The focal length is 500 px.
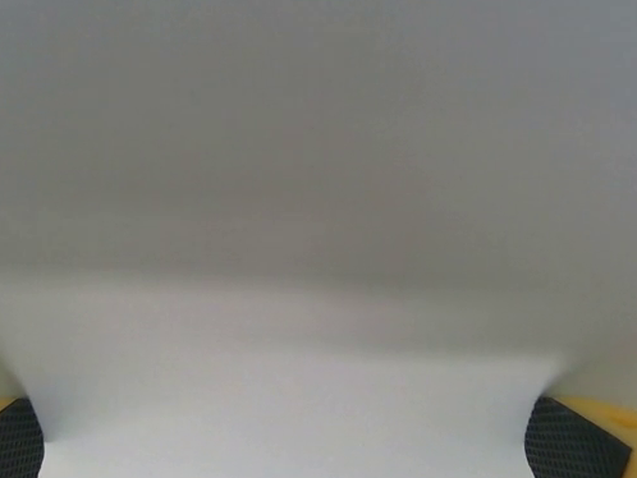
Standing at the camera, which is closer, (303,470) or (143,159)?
(143,159)

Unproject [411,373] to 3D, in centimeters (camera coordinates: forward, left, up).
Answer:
(8.6, -1.5, -2.3)

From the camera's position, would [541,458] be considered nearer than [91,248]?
No

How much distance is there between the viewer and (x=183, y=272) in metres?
0.073

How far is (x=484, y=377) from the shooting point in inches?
3.44

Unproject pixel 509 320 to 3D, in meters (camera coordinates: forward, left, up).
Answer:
(0.081, -0.030, -0.013)

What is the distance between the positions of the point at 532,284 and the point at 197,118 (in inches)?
2.13

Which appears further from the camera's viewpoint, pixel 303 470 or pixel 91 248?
pixel 303 470

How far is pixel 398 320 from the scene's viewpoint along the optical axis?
0.262 ft

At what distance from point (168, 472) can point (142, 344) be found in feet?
0.109

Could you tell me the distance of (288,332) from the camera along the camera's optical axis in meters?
0.080

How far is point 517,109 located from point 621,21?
14 millimetres

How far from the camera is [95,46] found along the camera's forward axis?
5.6 cm

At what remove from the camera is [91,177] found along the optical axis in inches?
2.54

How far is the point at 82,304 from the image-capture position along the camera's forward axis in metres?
0.075

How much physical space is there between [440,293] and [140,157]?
48 millimetres

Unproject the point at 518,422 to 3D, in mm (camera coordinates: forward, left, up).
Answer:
(93, -36, -33)

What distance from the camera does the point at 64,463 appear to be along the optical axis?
0.094 m

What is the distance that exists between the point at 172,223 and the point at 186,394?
0.034m

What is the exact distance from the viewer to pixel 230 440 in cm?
9.3

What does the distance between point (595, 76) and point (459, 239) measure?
2.6 cm
